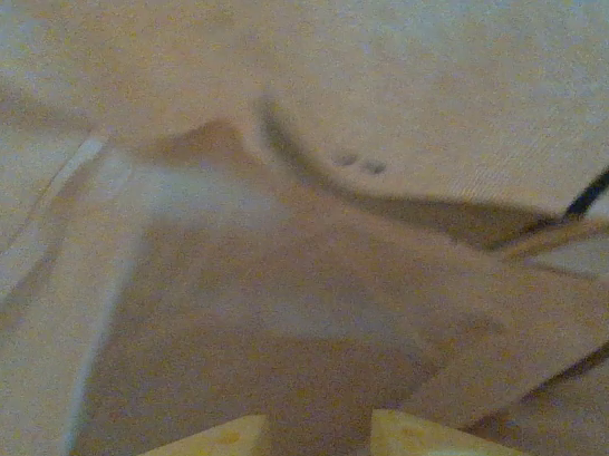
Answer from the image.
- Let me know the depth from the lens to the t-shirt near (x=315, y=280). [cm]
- About 19.6cm
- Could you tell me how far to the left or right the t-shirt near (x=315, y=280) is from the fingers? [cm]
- 0.1cm left
